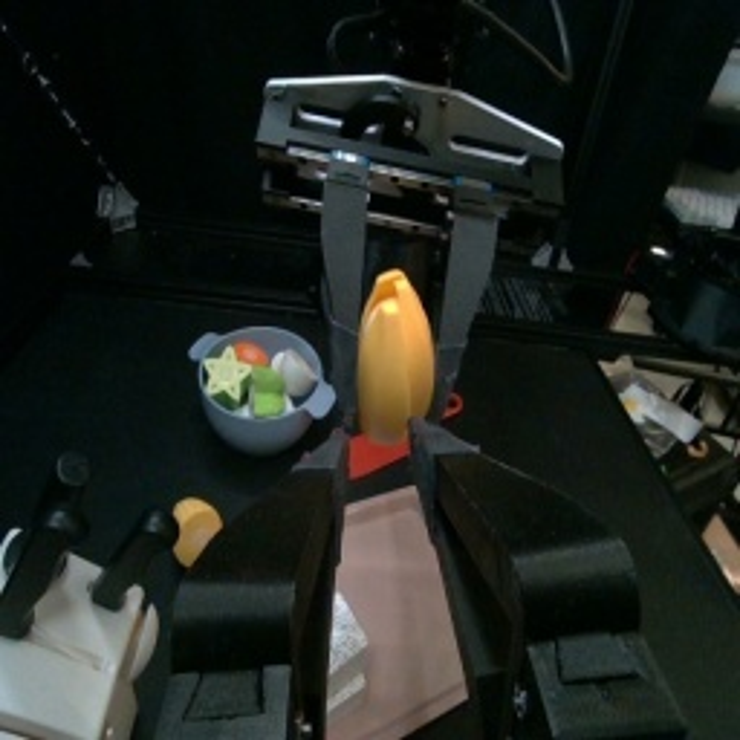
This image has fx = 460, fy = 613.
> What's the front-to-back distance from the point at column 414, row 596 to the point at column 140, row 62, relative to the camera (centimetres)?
28.9 cm
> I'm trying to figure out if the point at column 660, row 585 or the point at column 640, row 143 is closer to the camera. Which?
the point at column 660, row 585
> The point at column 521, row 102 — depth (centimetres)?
71.2 cm
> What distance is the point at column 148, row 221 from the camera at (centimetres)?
74.9 cm
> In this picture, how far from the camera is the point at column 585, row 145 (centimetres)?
73.1 cm
